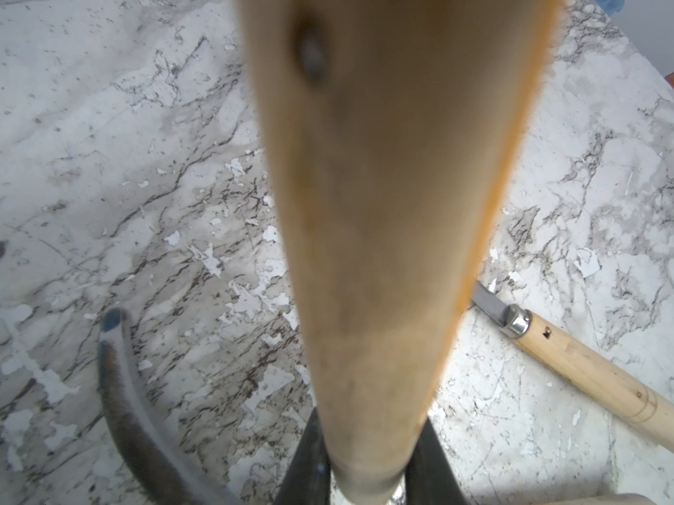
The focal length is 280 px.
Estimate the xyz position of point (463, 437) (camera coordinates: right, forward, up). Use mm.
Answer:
(67, 143, -91)

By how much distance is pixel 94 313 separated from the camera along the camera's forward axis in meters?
0.130

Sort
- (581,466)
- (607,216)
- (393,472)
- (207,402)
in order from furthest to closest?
(607,216), (581,466), (207,402), (393,472)

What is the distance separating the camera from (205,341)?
0.441 ft

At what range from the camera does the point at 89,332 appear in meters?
0.128

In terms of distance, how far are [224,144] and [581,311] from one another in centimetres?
25.2

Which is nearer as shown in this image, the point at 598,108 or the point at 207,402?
the point at 207,402

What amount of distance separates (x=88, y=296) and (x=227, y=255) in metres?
0.058

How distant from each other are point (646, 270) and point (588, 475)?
161mm

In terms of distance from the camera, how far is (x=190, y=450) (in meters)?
0.122

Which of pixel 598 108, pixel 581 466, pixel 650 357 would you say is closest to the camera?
pixel 581 466

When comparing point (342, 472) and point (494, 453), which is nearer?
point (342, 472)

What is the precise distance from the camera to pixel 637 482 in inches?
6.07

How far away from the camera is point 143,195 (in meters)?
0.149

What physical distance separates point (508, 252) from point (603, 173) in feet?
0.469

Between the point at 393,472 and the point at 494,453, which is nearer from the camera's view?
the point at 393,472

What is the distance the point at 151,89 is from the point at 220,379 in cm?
15.2

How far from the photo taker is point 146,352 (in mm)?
129

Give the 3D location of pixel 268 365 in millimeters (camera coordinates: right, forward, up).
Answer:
(-32, 136, -50)

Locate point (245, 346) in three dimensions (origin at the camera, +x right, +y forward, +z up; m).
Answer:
(-0.042, 0.137, -0.041)

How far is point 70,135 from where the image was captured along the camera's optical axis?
0.496 ft

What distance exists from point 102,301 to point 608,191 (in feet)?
1.170

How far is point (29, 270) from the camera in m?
0.130
